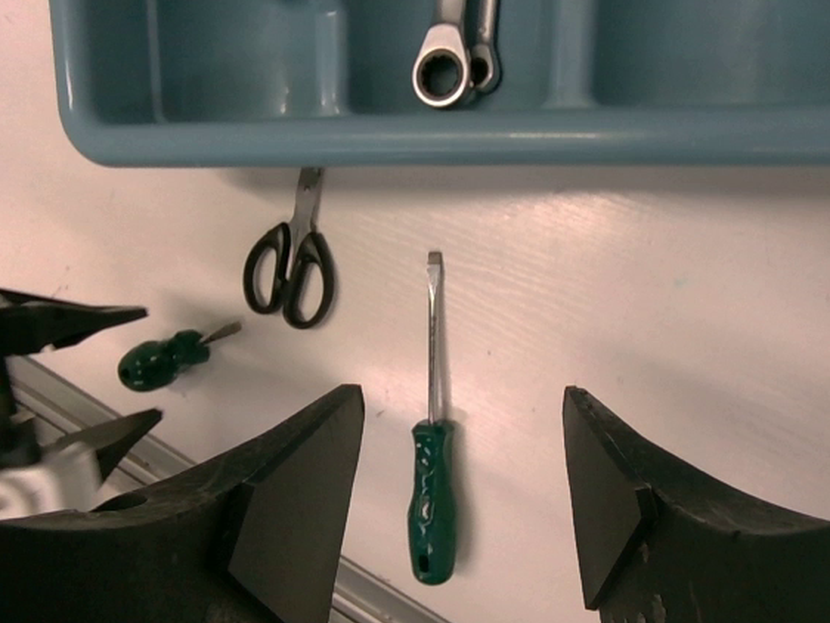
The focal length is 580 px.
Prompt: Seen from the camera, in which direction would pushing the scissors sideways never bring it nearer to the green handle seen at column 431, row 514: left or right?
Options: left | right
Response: left

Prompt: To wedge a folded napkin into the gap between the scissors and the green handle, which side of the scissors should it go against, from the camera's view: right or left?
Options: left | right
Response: right

